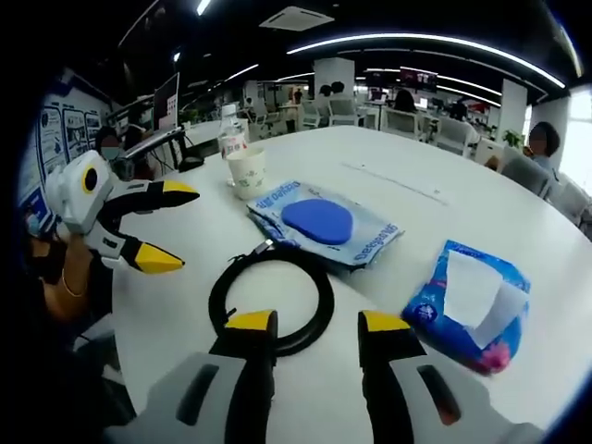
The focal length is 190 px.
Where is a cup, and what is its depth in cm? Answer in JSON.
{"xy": [245, 162], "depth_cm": 30.7}
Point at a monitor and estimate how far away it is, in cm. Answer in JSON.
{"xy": [165, 116], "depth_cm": 55.7}
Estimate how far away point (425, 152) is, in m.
0.654
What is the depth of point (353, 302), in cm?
18.2
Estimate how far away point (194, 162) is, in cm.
55.9
